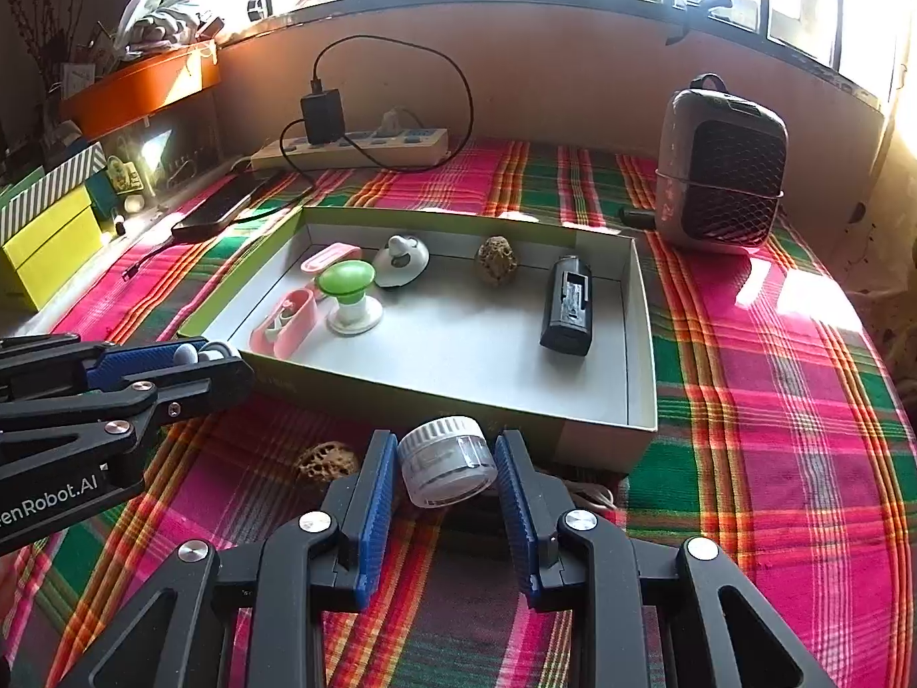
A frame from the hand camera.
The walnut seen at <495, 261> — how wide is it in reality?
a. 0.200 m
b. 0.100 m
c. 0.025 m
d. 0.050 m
c

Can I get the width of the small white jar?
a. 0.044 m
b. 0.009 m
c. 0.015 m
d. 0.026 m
d

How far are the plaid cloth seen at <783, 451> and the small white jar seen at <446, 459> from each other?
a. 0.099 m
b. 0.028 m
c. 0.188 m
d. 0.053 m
c

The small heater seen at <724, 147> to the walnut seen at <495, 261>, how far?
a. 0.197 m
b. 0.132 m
a

